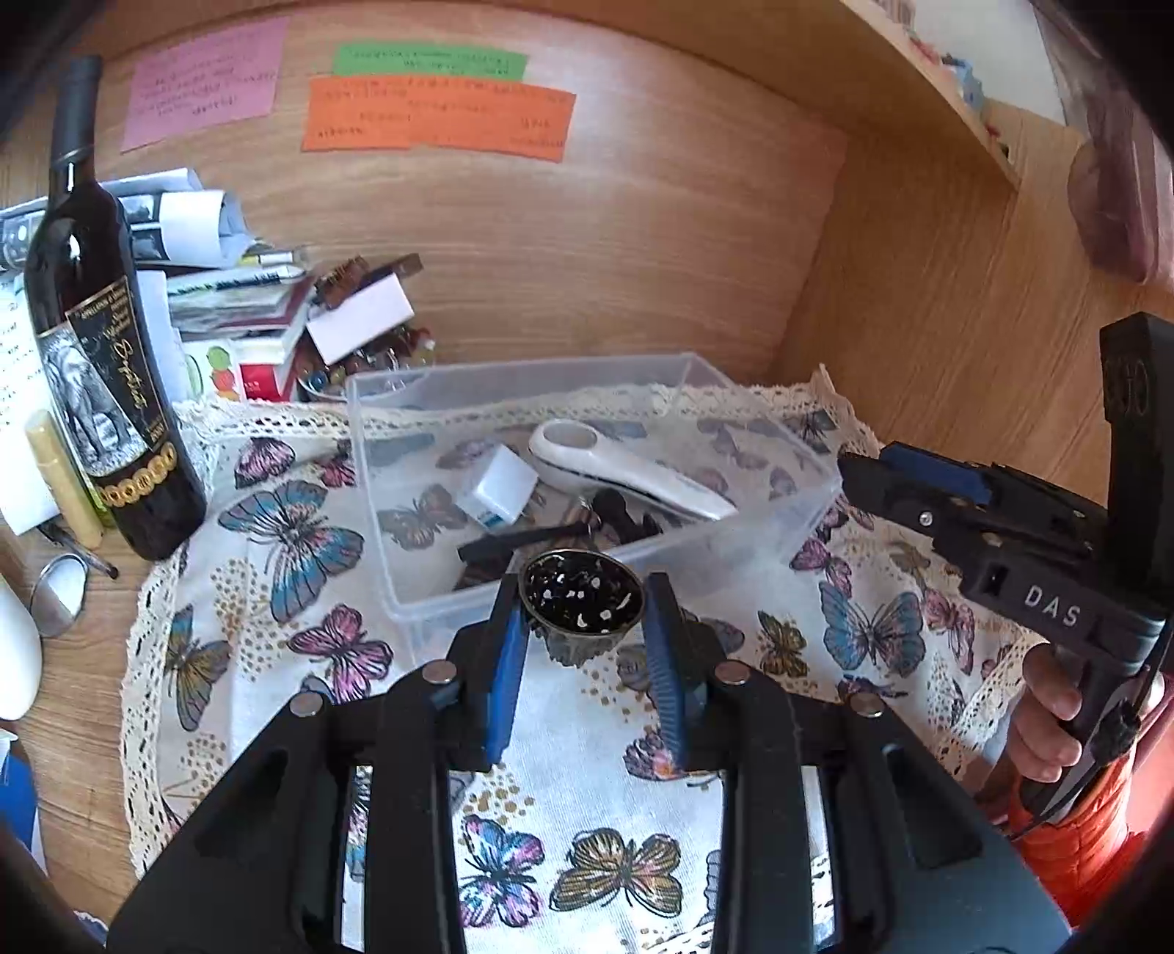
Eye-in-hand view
[INFO] farther of the butterfly-print cloth at (585, 842) and the small white box at (495, 494): The small white box.
[INFO] 3D distance between the small white box at (495, 494) and the butterfly-print cloth at (585, 842): 17 centimetres.
[INFO] object width the small white box at (495, 494): 3 centimetres.
